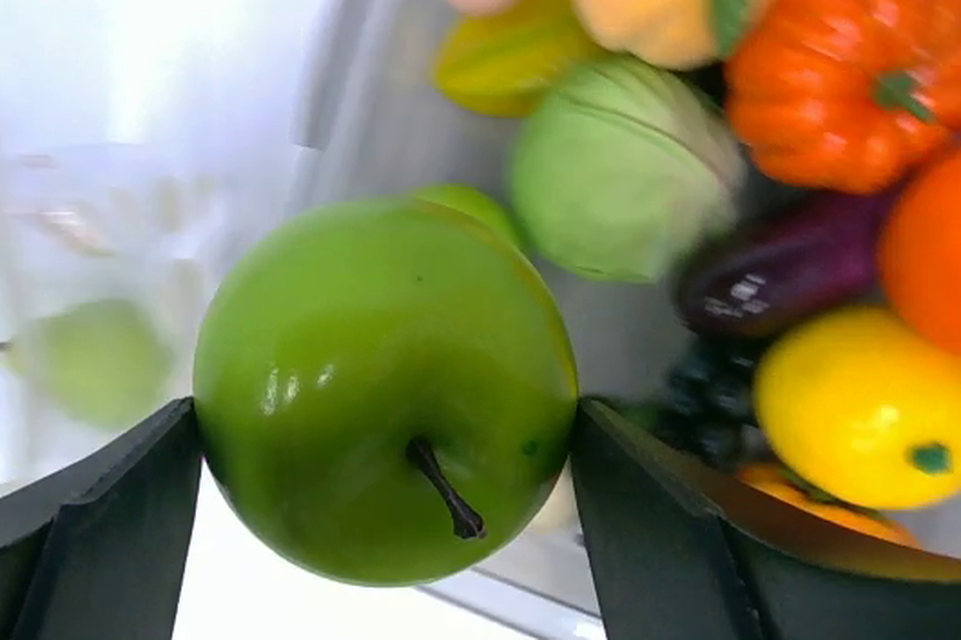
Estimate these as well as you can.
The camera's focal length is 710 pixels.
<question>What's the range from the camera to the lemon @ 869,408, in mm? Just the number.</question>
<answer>251</answer>
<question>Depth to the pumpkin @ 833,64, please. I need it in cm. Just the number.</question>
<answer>22.9</answer>
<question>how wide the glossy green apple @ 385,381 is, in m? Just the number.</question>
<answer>0.069</answer>
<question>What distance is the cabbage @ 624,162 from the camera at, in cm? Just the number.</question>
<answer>27.9</answer>
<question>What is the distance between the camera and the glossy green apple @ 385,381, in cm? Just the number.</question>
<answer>11.2</answer>
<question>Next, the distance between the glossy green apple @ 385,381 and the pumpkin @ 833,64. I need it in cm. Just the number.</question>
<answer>20.9</answer>
